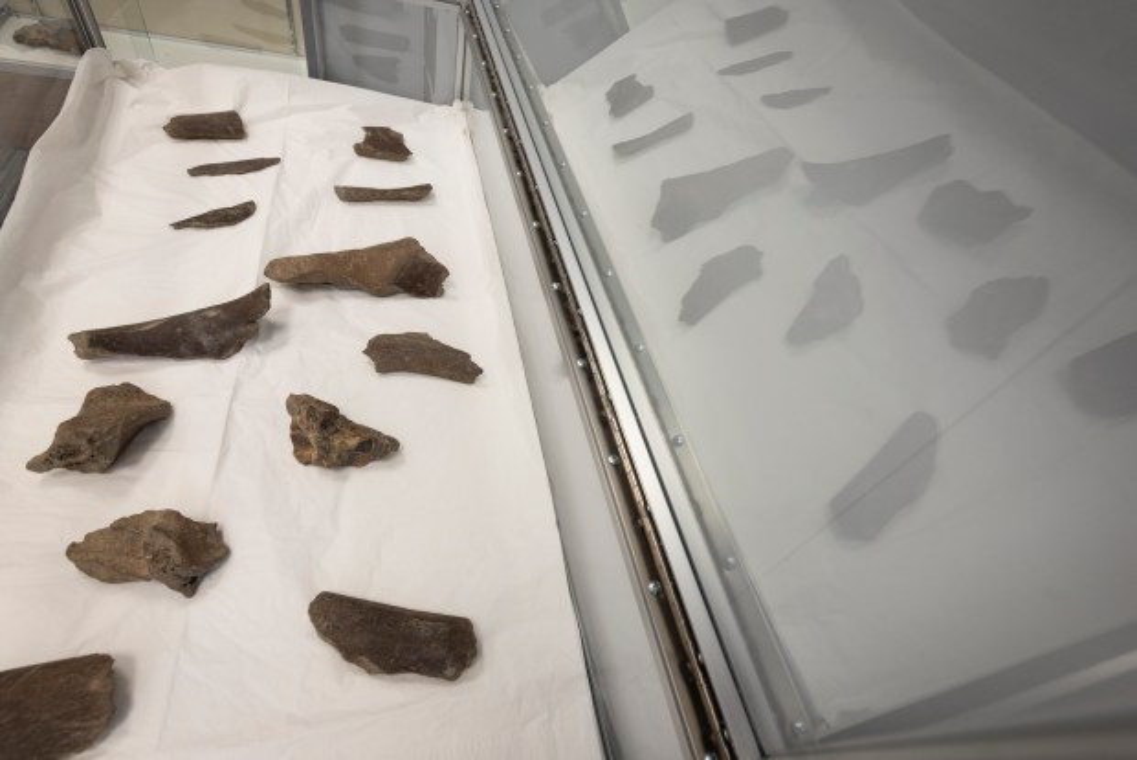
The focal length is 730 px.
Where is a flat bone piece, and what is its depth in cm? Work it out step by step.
Location: (182, 333)
Opposite edges: (76, 351), (266, 311)
Span in pixels = √((266 - 76)² + (351 - 311)²) = 194 px
True span ≈ 20.0 cm
Depth = focal length · true span / span in pixels = 730 · 20.0 / 194 = 75.3 cm
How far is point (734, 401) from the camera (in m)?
0.554
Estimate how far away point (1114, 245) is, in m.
0.352
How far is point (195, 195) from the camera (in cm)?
95.5
